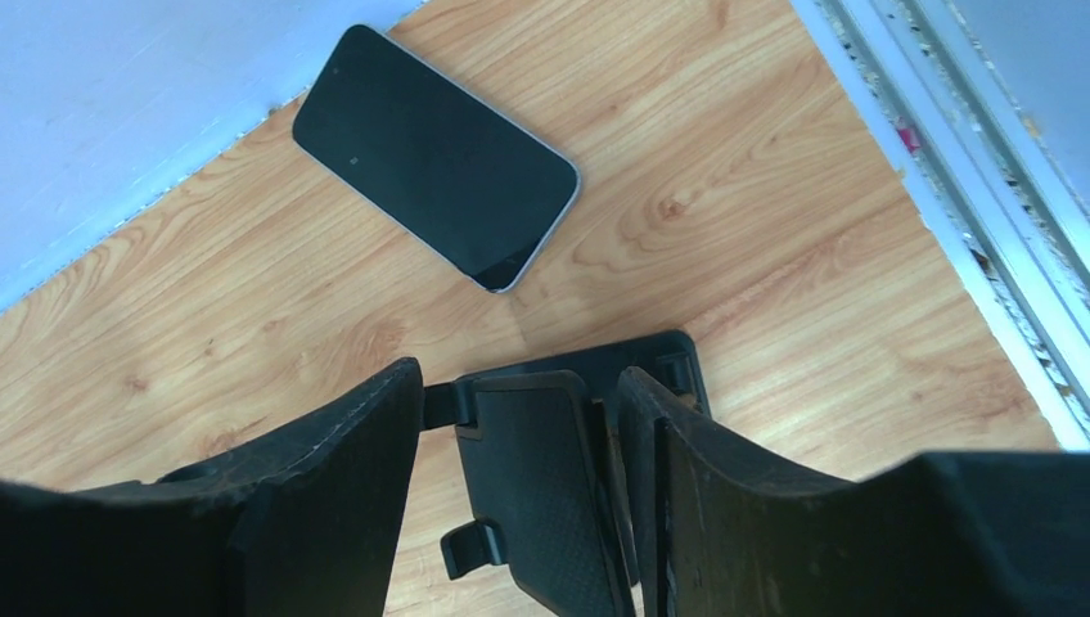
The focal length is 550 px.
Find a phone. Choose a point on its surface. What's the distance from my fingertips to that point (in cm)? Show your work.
Where the fingertips would meet: at (517, 372), depth ~ 14.9 cm
Phone: at (474, 185), depth ~ 26.3 cm
Ahead = object depth - fingertip depth = 26.3 - 14.9 = 11.4 cm
Right of the fingertips ~ -2.5 cm
Down from the fingertips ~ -7.5 cm
Distance = sqrt(ahead**2 + right**2 + down**2) = sqrt(11.4**2 + (-2.5)**2 + (-7.5)**2) = 13.9 cm
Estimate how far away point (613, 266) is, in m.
0.25
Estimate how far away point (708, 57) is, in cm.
23.9
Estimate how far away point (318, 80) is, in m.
0.28
